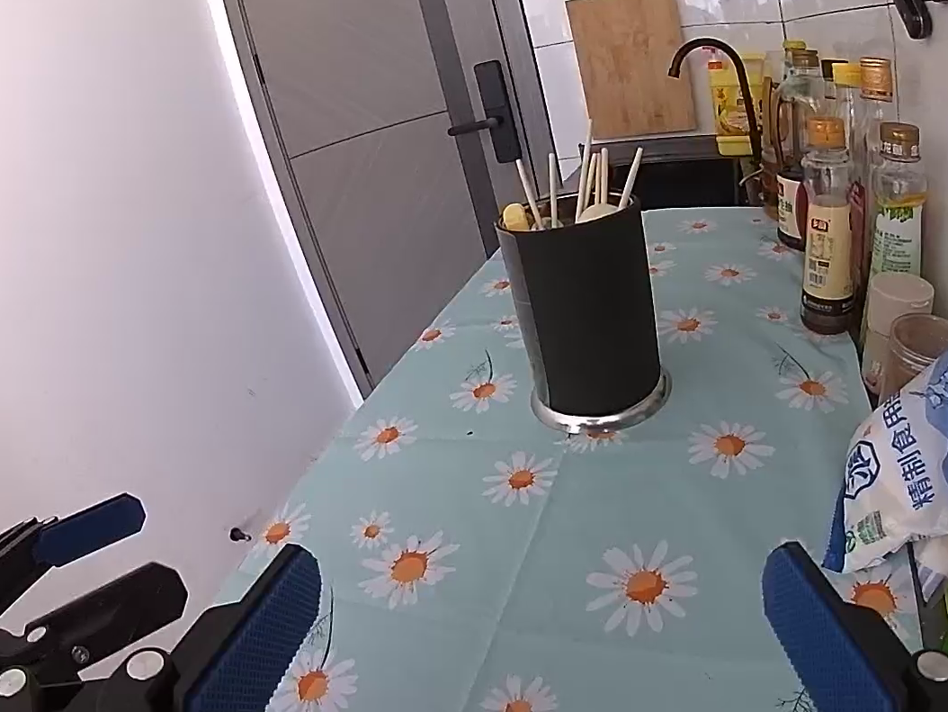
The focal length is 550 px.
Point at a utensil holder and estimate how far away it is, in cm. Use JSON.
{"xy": [588, 318], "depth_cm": 38.6}
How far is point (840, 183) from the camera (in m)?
0.399
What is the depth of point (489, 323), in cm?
62.8
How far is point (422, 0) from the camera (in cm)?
114.2
